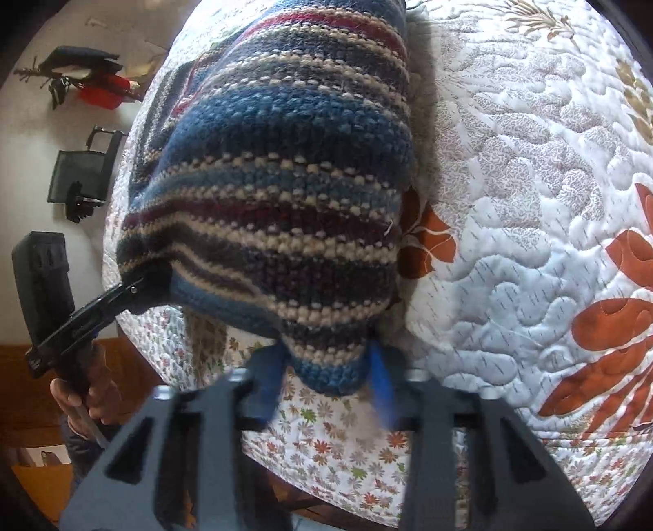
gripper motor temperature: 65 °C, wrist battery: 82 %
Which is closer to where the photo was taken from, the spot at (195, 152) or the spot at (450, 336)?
spot at (195, 152)
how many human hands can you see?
just one
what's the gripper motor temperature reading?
65 °C
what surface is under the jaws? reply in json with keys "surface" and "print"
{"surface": "quilted bedding", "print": "floral and leafy"}
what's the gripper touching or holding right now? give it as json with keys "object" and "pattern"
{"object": "knitted item", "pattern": "striped"}
